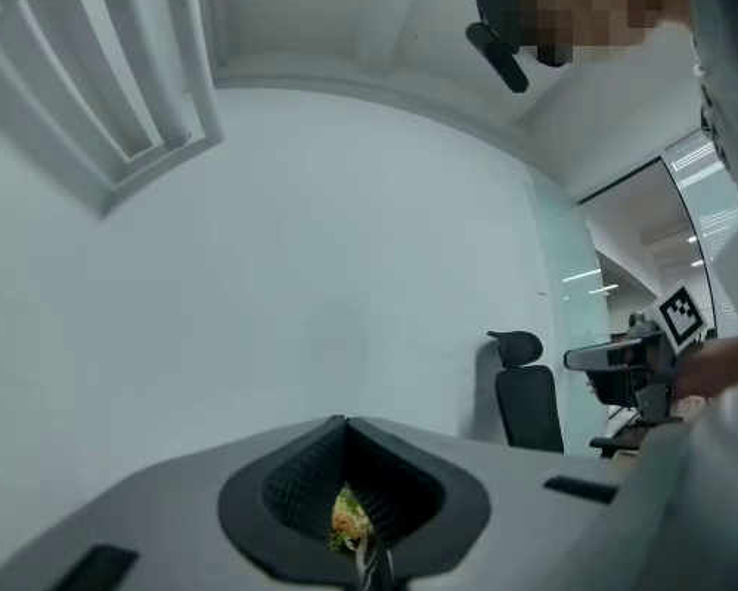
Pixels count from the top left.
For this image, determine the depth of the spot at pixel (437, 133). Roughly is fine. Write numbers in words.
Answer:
One thousand two hundred twenty-four millimetres
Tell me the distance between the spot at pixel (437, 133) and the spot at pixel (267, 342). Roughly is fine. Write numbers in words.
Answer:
One thousand four hundred ninety-nine millimetres
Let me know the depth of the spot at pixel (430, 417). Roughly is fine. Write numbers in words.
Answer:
Eight hundred four millimetres
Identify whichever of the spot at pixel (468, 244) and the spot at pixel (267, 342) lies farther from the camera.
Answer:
The spot at pixel (468, 244)
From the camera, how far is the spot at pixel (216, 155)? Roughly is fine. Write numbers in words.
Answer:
Seven hundred eighty-four millimetres
